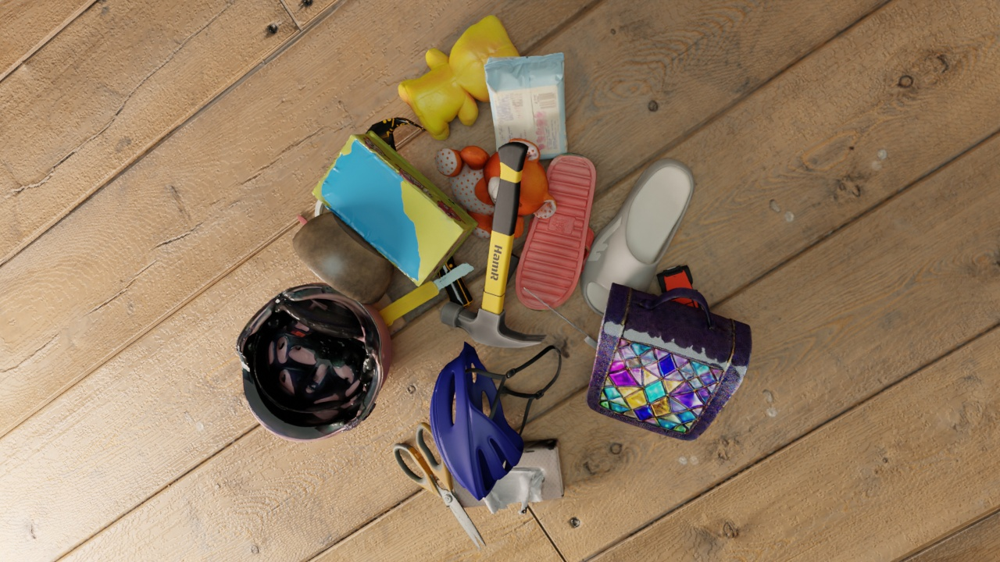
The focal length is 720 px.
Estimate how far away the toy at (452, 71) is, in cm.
109.3
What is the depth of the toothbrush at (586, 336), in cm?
110.7
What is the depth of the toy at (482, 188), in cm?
107.1
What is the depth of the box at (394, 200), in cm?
107.5
